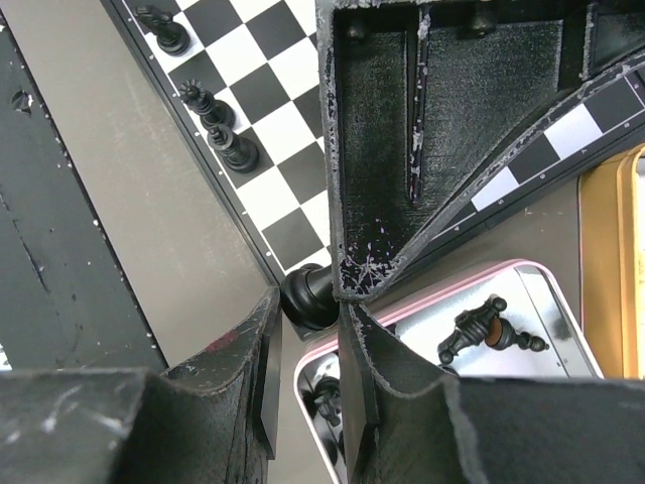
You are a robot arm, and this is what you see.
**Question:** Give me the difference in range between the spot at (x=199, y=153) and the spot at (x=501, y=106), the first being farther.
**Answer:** Approx. 20 cm

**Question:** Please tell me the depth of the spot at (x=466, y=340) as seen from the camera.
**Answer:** Approx. 28 cm

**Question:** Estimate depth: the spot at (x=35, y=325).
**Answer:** Approx. 32 cm

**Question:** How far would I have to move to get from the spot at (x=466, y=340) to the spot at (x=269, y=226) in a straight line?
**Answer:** Approx. 16 cm

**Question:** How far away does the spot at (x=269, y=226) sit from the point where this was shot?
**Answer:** Approx. 29 cm

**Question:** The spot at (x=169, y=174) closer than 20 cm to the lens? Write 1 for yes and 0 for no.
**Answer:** 0

